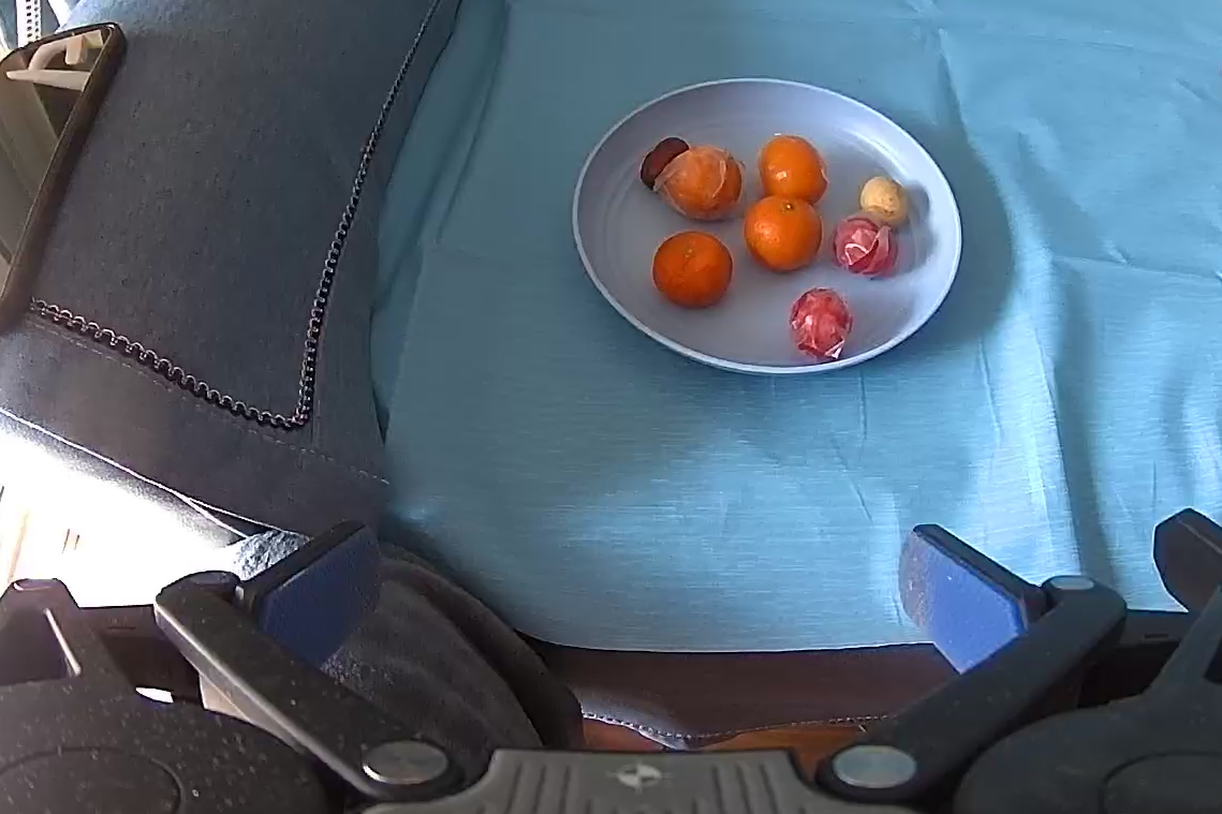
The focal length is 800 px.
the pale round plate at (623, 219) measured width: 198 mm
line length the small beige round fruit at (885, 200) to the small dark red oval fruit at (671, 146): 120 mm
